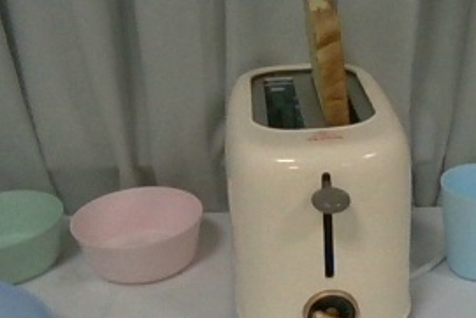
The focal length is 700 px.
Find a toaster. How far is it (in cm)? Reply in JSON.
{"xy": [318, 194], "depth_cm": 44.8}
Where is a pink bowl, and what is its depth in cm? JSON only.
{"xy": [155, 224], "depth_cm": 68.3}
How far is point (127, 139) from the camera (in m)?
0.666
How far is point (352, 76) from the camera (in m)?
0.599
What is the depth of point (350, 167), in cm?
45.6
